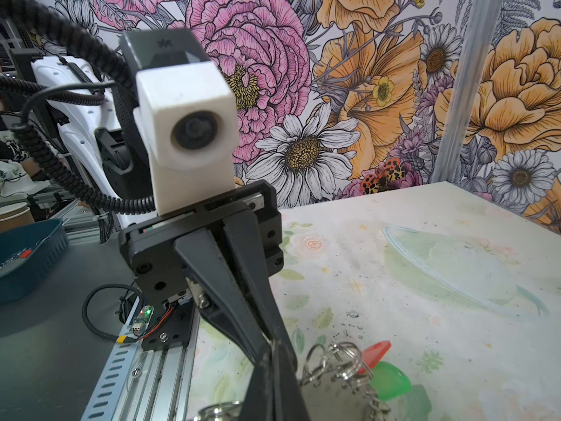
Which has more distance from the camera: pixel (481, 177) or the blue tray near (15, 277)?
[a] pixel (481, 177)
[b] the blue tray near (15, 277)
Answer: a
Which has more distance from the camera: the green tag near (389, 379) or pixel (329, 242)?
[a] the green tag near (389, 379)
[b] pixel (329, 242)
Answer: b
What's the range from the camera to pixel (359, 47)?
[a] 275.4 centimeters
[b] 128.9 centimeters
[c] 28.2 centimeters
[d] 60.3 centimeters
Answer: d
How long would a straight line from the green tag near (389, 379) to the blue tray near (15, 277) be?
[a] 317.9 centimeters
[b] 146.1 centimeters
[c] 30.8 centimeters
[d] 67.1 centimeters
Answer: d
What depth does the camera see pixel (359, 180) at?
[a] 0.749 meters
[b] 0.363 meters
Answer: a
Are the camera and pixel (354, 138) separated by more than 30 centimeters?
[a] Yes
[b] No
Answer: a
